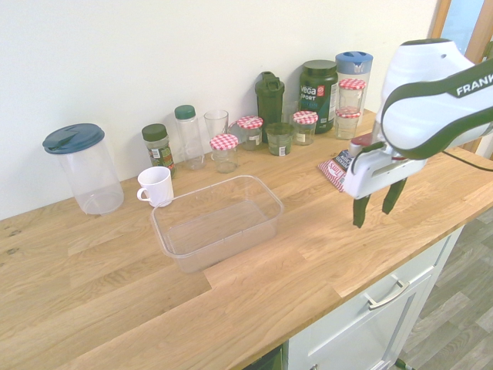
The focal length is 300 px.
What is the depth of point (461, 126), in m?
0.331
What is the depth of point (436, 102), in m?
0.341
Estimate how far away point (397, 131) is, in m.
0.382
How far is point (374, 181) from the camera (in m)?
0.537
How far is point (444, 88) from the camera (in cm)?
33.2
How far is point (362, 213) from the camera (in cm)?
59.0
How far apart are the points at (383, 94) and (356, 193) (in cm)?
17.1
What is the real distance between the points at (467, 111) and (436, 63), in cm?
14.2
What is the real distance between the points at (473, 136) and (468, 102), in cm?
9.1
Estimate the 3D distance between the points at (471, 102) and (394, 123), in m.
0.084
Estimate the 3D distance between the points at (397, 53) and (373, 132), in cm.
13.2
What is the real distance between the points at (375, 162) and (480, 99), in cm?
20.6
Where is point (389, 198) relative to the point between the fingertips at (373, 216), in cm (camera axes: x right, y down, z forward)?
3.4, -3.8, -0.1
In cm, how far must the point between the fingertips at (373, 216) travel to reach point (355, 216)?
5.4
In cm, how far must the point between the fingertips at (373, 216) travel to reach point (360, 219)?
5.5
